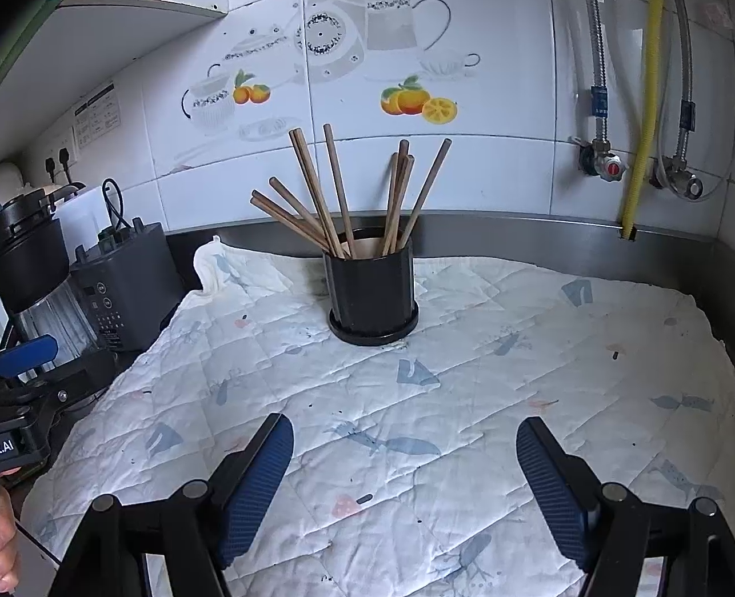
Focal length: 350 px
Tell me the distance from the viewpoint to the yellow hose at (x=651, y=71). Its depth is about 250 mm.
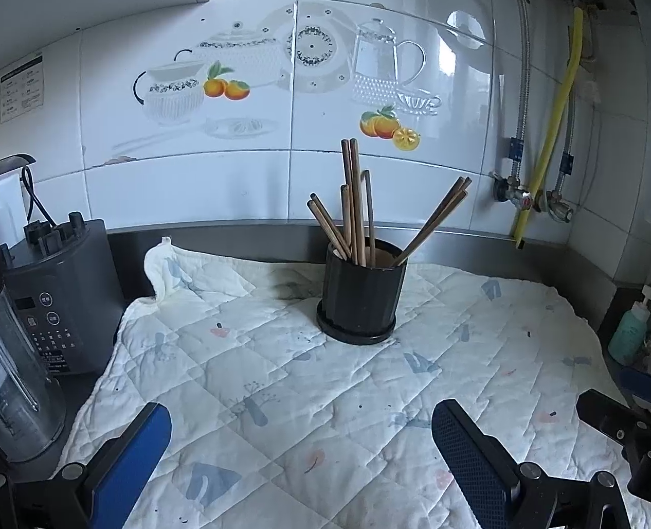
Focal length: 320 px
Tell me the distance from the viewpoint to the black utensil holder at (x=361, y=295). Its depth is about 376 mm.
